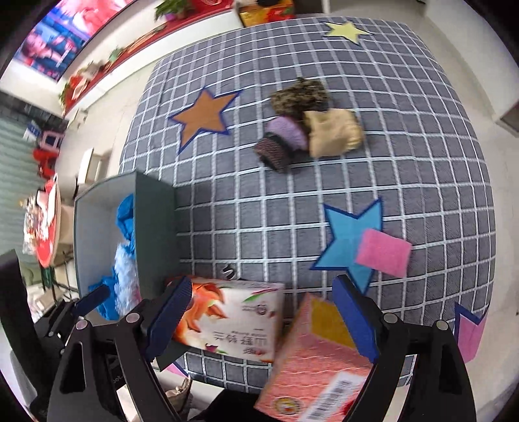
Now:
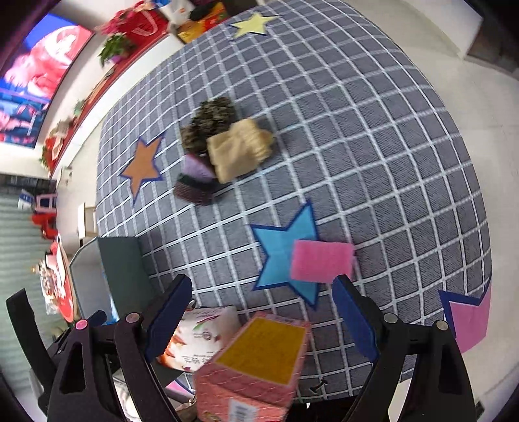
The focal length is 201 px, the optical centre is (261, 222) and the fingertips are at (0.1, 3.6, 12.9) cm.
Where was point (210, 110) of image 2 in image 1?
[311, 87]
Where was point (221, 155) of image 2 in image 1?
[322, 130]
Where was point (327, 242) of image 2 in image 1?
[392, 236]
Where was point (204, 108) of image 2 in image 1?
[304, 83]
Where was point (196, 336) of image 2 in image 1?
[245, 309]
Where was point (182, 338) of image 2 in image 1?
[223, 310]
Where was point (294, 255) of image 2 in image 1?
[364, 241]
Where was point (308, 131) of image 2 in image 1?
[388, 141]
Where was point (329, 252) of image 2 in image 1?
[393, 245]
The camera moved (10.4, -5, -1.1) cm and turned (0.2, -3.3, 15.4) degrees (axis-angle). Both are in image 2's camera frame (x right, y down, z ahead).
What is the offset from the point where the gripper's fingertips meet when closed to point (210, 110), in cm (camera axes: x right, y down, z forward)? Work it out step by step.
In image 1: (311, 87)
Lens distortion: too large to triangulate
Depth by eye ≈ 25.0 cm
Right of the camera ≈ -7.3 cm
Down from the camera ≈ -16.0 cm
From the fingertips = (right, down, depth) - fingertips = (-7.3, -16.0, 25.0) - (0.1, 3.6, 12.9) = (-7.4, -19.6, 12.1) cm
Is that point where the fingertips would close? no
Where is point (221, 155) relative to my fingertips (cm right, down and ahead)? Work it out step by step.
In image 1: (322, 130)
Lens distortion: too large to triangulate
Depth by eye ≈ 22.9 cm
Right of the camera ≈ -4.9 cm
Down from the camera ≈ -8.1 cm
From the fingertips = (right, down, depth) - fingertips = (-4.9, -8.1, 22.9) - (0.1, 3.6, 12.9) = (-5.0, -11.7, 10.0) cm
Is that point where the fingertips would close? no
